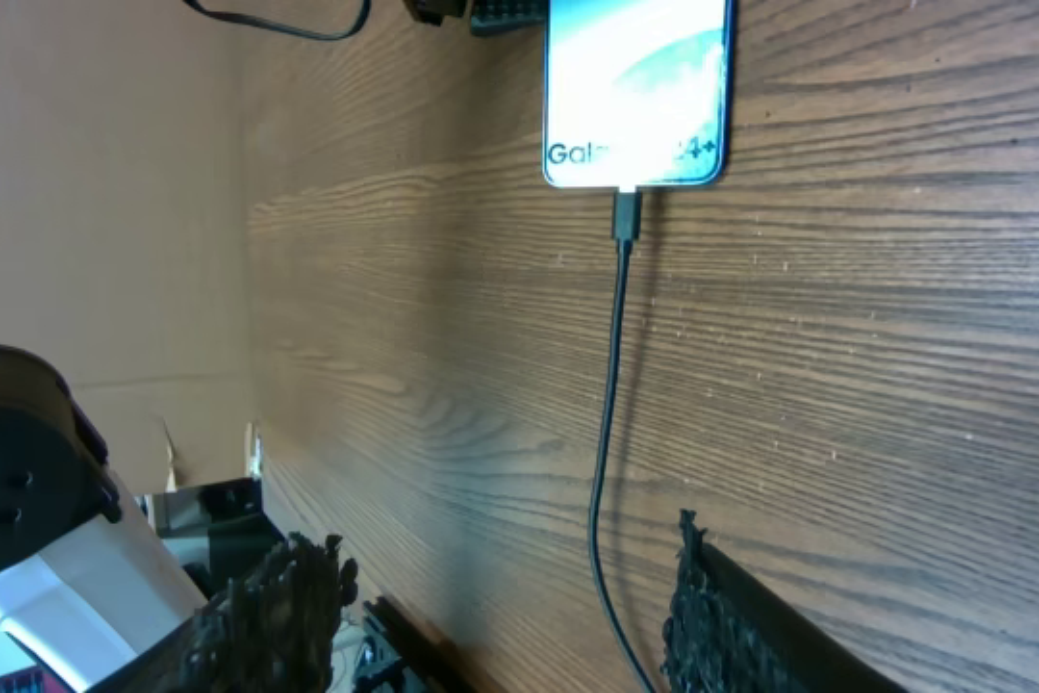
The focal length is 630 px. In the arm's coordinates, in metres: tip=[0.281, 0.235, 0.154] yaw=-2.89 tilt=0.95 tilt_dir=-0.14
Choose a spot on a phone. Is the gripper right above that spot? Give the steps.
Phone: pixel (639, 51)
Going straight down, the gripper lands at: (929, 420)
Gap right in the picture: about -0.116 m
Gap up in the picture: about 0.141 m
Picture right, in the arm's axes = (cos(yaw), sin(yaw)) = (cos(-2.89), sin(-2.89)) = (-0.969, -0.249)
Picture up, in the arm's axes = (-sin(yaw), cos(yaw)) = (0.249, -0.969)
Move = gap right * picture right + gap up * picture up = -0.116 * (-0.969, -0.249) + 0.141 * (0.249, -0.969) = (0.148, -0.108) m
Target = tip + move = (0.281, 0.235) + (0.148, -0.108) = (0.429, 0.127) m
Distance to move = sqrt(0.148^2 + (-0.108)^2) = 0.183 m
Lined up (within 0.02 m)? 0.183 >= 0.02, so no
